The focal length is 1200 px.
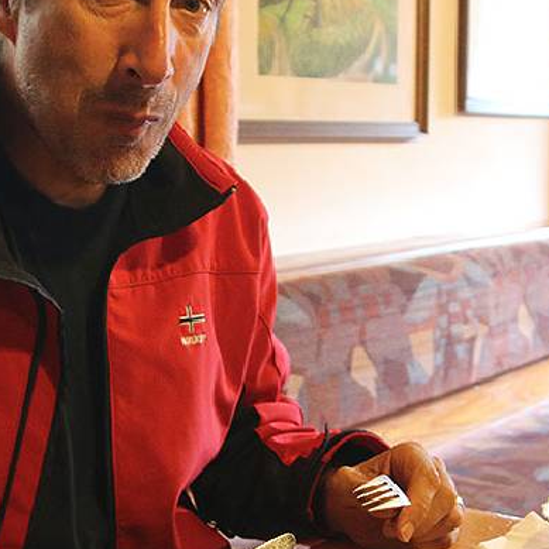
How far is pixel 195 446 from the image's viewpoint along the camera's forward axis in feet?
4.63

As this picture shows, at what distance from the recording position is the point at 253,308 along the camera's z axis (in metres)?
1.53

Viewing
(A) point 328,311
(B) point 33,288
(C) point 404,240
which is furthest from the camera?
(C) point 404,240

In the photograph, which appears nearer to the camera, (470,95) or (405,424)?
(405,424)

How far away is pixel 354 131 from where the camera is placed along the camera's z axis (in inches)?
130

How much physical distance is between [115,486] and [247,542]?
2.77 ft

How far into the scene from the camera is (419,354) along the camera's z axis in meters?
3.06

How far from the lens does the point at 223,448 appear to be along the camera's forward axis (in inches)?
61.0

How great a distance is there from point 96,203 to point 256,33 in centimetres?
164

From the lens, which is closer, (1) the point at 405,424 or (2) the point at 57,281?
(2) the point at 57,281

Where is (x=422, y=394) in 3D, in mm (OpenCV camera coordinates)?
(380, 309, 3089)

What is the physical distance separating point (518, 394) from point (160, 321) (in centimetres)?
250

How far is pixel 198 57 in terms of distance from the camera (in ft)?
4.53

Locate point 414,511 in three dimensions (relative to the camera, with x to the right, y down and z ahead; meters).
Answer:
(0.14, 0.24, 1.22)

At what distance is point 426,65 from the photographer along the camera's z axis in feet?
11.8

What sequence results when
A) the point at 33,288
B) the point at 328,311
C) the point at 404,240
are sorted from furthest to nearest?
the point at 404,240 > the point at 328,311 > the point at 33,288

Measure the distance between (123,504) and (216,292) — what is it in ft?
0.97

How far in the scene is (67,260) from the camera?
1.36m

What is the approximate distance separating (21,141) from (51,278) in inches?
6.6

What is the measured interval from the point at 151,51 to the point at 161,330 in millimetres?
318

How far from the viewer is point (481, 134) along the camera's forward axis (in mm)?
3993

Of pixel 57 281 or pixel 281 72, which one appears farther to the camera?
pixel 281 72

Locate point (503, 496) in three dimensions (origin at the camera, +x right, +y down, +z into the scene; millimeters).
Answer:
(532, 516, 2793)
